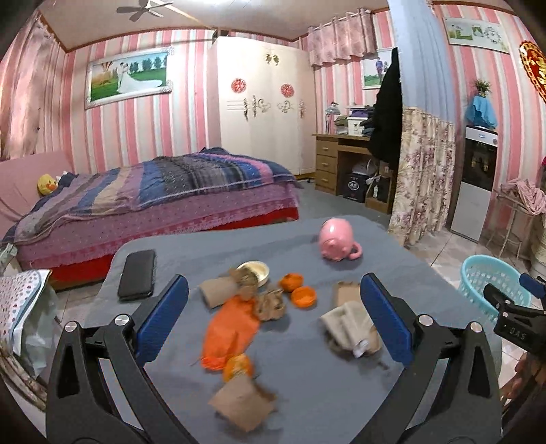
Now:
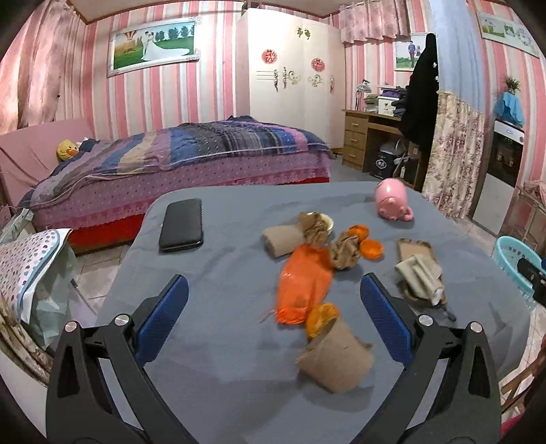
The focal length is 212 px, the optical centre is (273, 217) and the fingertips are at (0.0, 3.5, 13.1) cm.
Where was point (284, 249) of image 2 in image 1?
[218, 301]
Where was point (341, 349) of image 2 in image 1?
[235, 398]
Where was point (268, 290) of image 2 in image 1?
[199, 338]
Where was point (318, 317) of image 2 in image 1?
[234, 366]
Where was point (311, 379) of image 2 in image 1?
[226, 417]
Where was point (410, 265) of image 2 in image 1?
[337, 315]
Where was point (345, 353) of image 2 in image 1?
[239, 401]
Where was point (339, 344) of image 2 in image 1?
[235, 394]
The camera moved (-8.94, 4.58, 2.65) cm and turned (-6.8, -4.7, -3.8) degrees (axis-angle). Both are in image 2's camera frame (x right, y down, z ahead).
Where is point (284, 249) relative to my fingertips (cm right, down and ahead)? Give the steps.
In image 1: (218, 301)
Lens distortion: too large to triangulate
Depth by eye ~ 31.6 cm
Right of the camera ~ 1.8 cm
Down from the camera ~ 4.8 cm
Offset = (right, down, depth) - fingertips = (1.8, 4.8, 31.6) - (0.0, 3.5, 13.1) = (1.8, 1.3, 18.5) cm
Between the fingers? no
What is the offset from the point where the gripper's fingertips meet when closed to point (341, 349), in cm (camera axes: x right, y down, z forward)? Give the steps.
In image 1: (235, 398)
Lens distortion: too large to triangulate
Depth by eye ~ 14.4 cm
Right of the camera ~ 5.7 cm
Down from the camera ~ 11.0 cm
Offset = (right, down, depth) - fingertips = (5.7, 11.0, 14.4) - (0.0, 3.5, 13.1) = (5.7, 7.5, 1.3) cm
Between the fingers? no
